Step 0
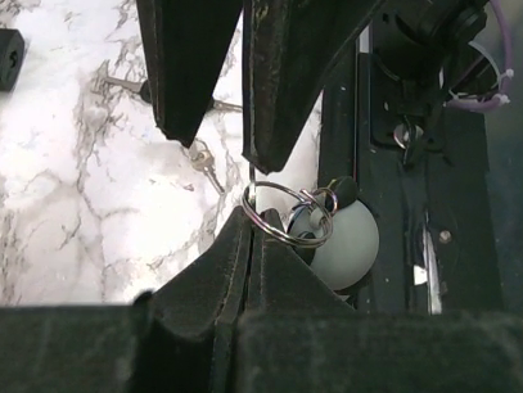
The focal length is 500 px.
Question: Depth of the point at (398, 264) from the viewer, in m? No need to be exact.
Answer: Depth: 0.42 meters.

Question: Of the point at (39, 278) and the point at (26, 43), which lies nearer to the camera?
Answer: Should be the point at (39, 278).

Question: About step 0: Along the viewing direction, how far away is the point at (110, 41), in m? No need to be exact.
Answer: Estimated at 0.48 meters.

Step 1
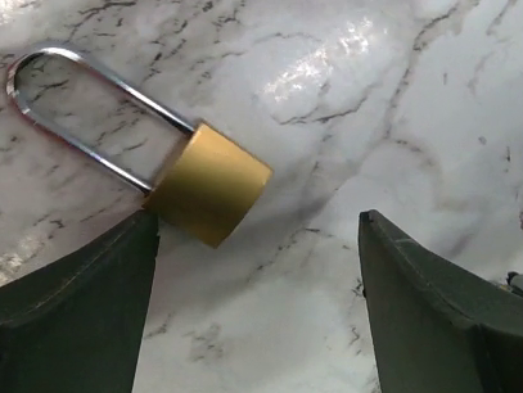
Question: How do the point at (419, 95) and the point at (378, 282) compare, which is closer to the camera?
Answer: Pretty sure it's the point at (378, 282).

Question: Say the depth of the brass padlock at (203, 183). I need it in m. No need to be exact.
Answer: 0.14 meters, roughly.

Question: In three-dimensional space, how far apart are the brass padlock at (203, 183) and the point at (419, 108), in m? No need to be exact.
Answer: About 0.08 meters, straight-line.

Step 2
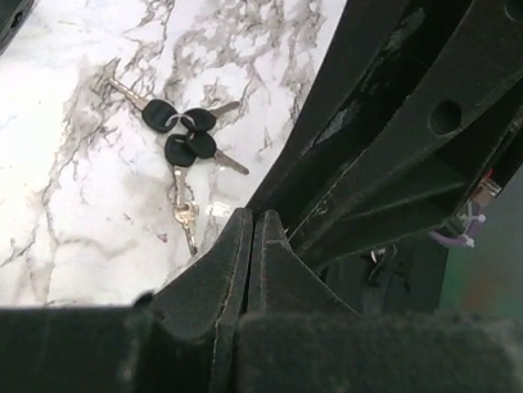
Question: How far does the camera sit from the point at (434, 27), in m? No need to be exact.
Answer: Roughly 0.14 meters from the viewpoint.

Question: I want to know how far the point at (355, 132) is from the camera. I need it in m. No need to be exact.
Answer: About 0.16 meters from the camera.

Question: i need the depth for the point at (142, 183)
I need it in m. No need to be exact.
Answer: Somewhere near 0.40 meters.

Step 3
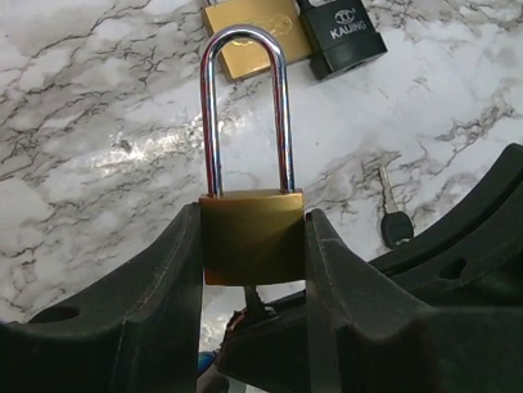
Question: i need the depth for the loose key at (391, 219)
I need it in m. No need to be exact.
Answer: The depth is 0.38 meters.

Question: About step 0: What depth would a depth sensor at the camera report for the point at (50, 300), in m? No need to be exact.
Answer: Looks like 0.38 meters.

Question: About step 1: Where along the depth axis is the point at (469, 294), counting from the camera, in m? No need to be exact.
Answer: Approximately 0.08 meters.

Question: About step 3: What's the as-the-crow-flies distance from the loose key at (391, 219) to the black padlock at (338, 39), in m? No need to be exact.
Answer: approx 0.14 meters

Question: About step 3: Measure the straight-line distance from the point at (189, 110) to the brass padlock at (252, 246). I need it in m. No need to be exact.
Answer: My estimate is 0.20 meters.

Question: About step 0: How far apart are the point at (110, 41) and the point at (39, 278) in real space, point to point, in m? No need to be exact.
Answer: About 0.23 meters apart.

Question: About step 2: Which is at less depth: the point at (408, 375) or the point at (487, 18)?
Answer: Going with the point at (408, 375).

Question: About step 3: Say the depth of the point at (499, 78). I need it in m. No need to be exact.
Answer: The camera is 0.44 meters from the point at (499, 78).

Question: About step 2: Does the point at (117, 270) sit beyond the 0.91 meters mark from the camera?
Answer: no

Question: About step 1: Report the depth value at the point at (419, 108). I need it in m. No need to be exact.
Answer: Somewhere near 0.16 meters.

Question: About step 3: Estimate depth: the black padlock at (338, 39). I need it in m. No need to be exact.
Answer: The camera is 0.34 meters from the black padlock at (338, 39).

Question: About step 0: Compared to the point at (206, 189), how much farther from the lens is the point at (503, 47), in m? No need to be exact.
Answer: The point at (503, 47) is 0.10 meters farther back.

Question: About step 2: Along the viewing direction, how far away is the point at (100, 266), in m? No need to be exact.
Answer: Maybe 0.37 meters.

